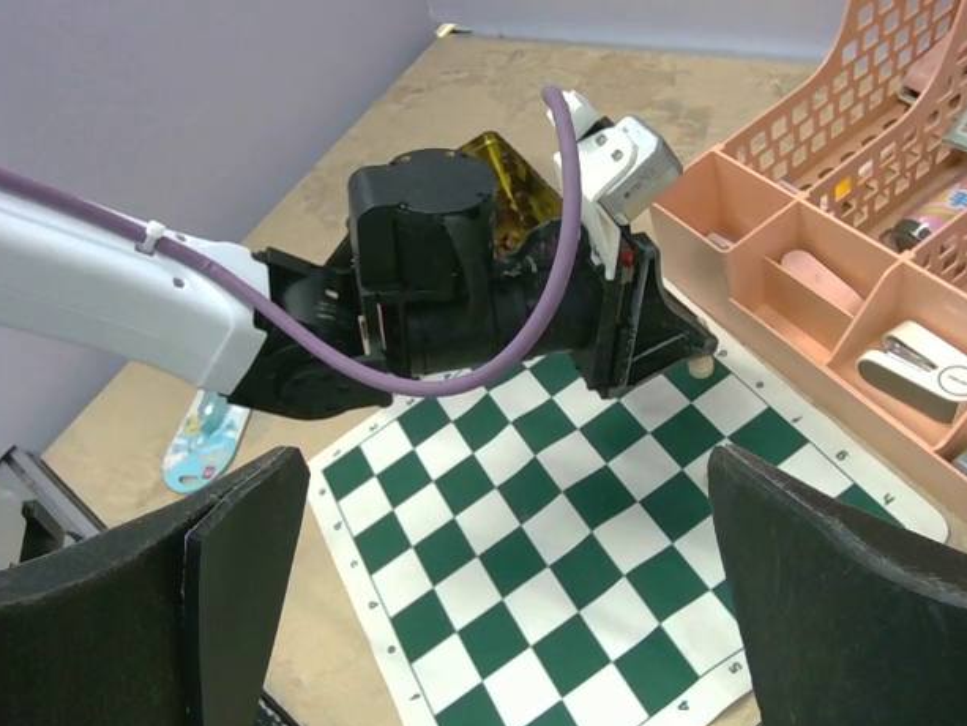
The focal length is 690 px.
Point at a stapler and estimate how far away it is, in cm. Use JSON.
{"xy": [915, 370], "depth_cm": 39.1}
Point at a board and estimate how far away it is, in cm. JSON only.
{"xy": [511, 505], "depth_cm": 48.6}
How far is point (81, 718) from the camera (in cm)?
7.2
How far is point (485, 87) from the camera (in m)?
0.801
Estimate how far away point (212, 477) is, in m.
0.598
